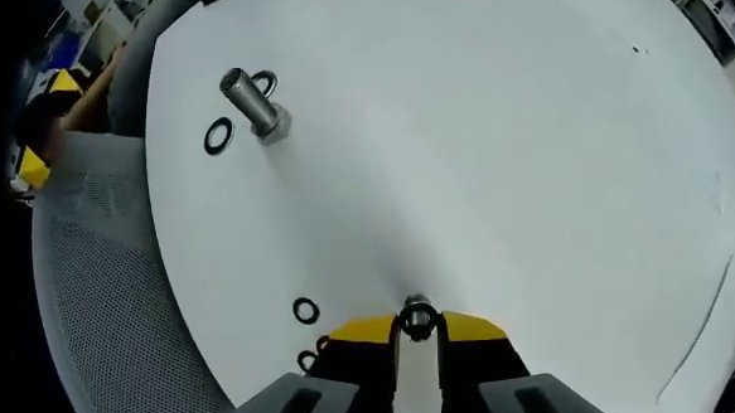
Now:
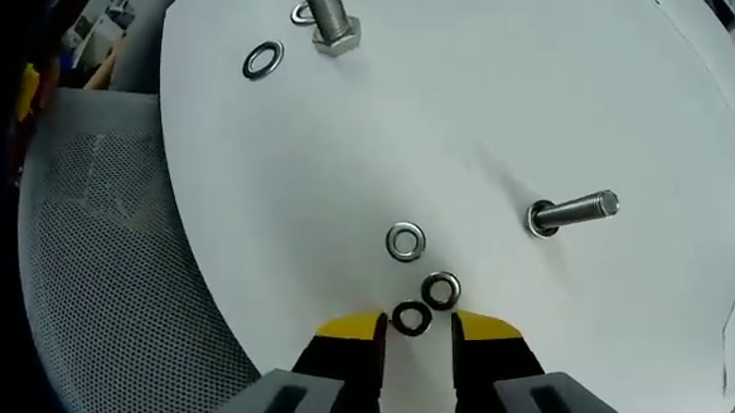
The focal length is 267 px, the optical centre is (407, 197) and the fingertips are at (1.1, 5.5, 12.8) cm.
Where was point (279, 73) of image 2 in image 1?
[230, 152]
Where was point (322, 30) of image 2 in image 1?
[256, 124]
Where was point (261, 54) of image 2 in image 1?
[218, 130]
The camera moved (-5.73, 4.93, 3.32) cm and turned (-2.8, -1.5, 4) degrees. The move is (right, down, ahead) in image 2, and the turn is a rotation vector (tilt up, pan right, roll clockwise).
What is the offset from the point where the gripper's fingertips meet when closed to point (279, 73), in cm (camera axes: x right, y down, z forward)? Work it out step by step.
Same point in image 1: (230, 152)
Lens distortion: too large to triangulate
Depth ≈ 15.3 cm
Right of the camera ≈ -8.8 cm
Down from the camera ≈ -8.5 cm
Offset = (right, down, depth) - fingertips = (-8.8, -8.5, 15.3) - (1.1, 5.5, 12.8) = (-9.9, -14.0, 2.5) cm
Between the fingers? no
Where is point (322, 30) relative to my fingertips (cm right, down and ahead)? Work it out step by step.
Same point in image 1: (256, 124)
Lens distortion: too large to triangulate
Depth ≈ 13.5 cm
Right of the camera ≈ -5.3 cm
Down from the camera ≈ -10.3 cm
Offset = (right, down, depth) - fingertips = (-5.3, -10.3, 13.5) - (1.1, 5.5, 12.8) = (-6.4, -15.8, 0.7) cm
Between the fingers? no
